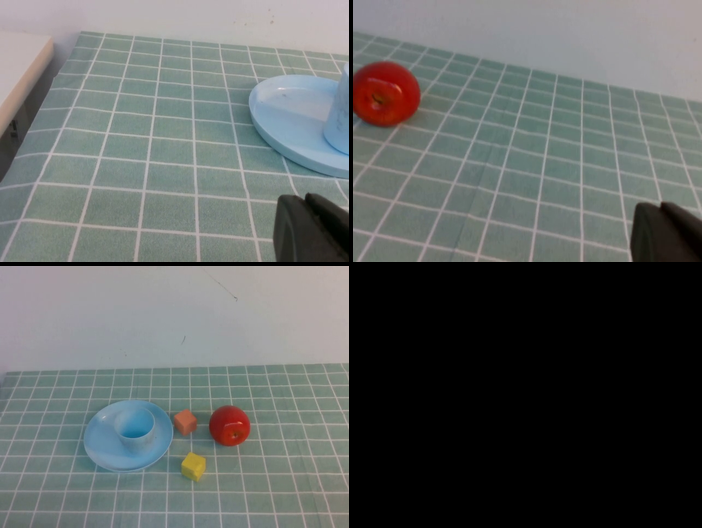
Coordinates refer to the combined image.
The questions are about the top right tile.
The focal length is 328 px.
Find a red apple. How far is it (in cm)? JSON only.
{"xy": [385, 93], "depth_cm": 38.6}
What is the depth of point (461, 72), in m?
0.57
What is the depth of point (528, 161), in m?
0.42
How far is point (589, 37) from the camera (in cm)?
57.2
